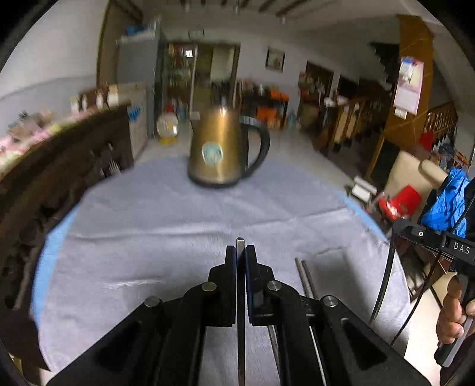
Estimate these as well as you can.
<question>Poking the grey cloth near 147,232 so it moves toward the image's vertical centre line: left or right side?</question>
<answer>left</answer>
<question>If the grey cloth near 147,232 were pushed sideways toward the image's nearest edge, would it go left or right?</question>
<answer>left</answer>
